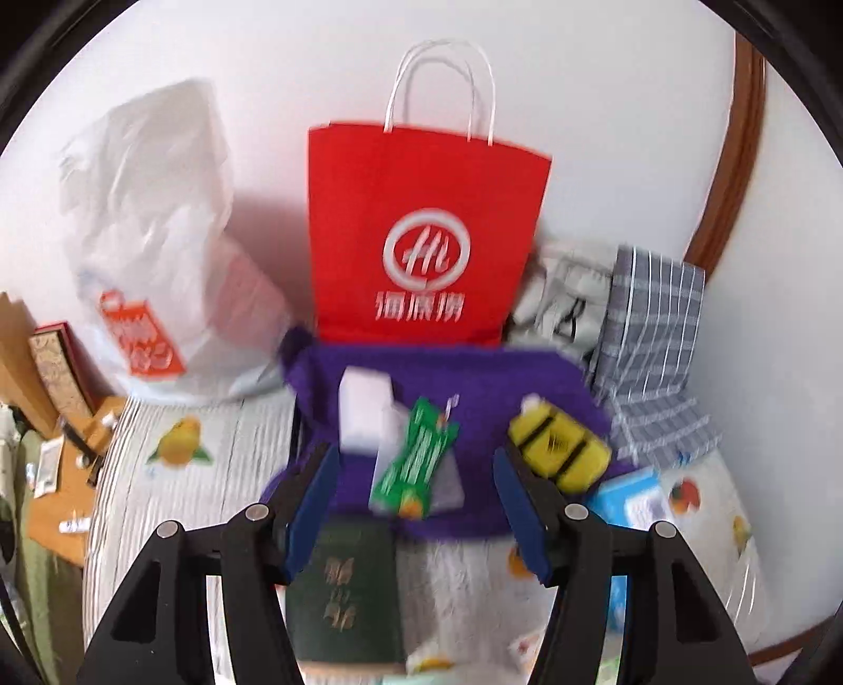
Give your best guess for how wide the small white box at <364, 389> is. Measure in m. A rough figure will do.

0.04 m

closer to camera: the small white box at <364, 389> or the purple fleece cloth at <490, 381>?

The small white box

